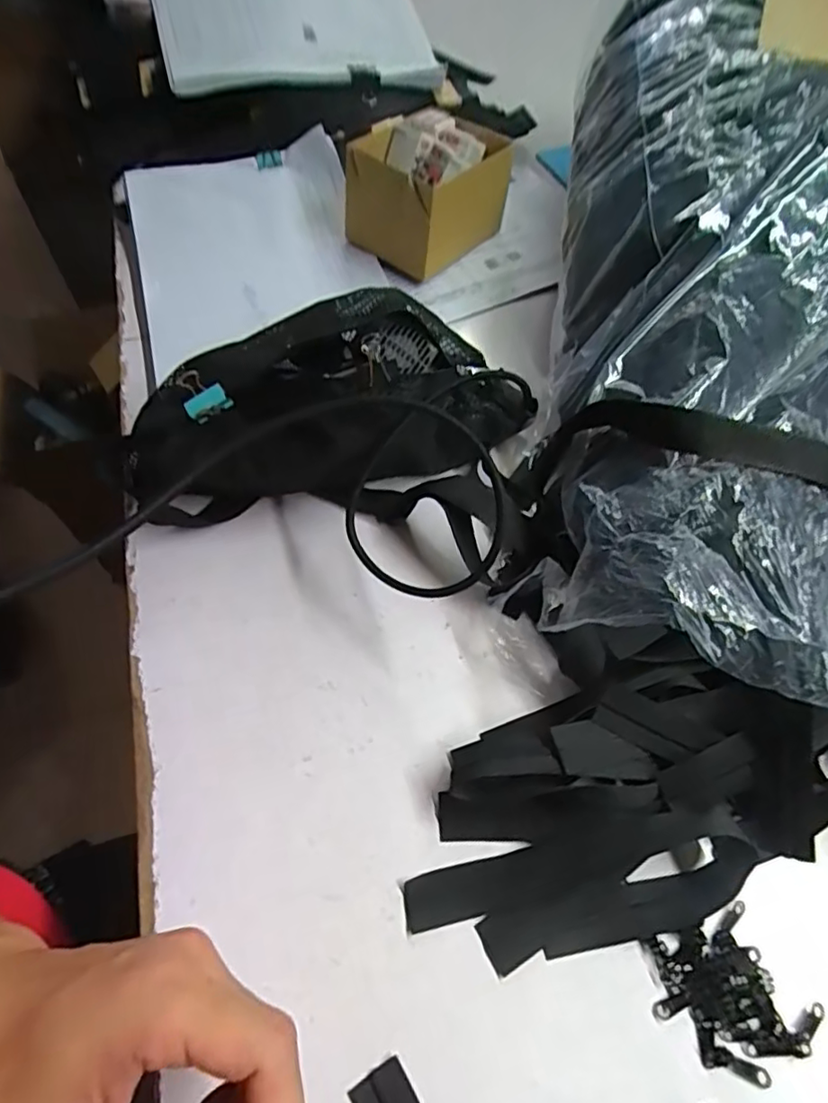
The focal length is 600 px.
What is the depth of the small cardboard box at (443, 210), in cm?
56.9
